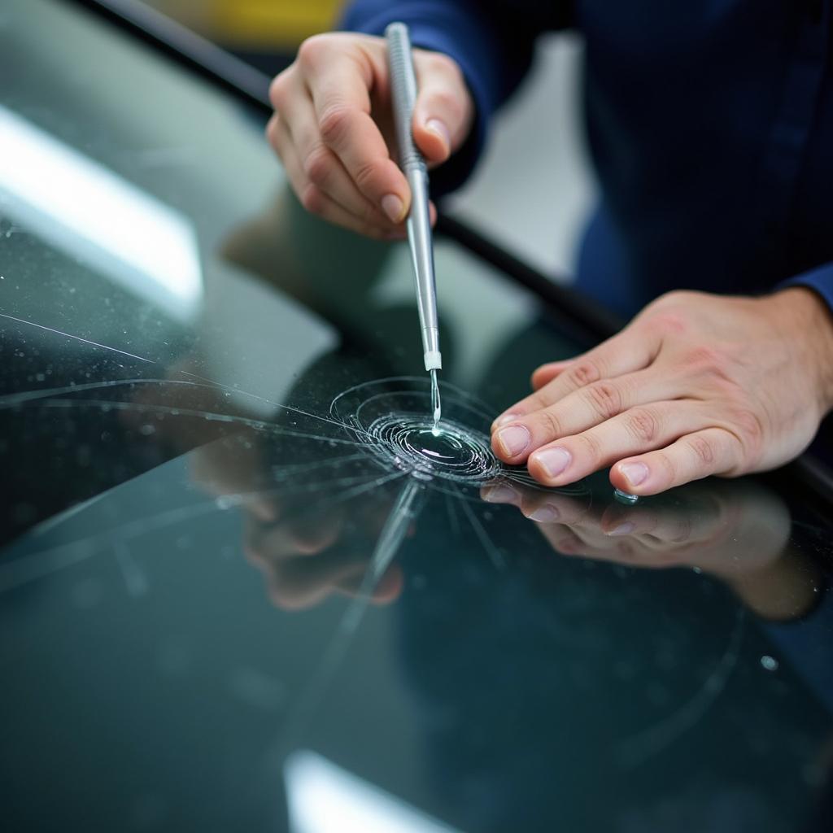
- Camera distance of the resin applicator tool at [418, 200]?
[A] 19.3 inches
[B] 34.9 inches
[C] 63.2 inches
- A
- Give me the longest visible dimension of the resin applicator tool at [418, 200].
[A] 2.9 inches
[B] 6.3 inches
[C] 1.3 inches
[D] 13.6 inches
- B
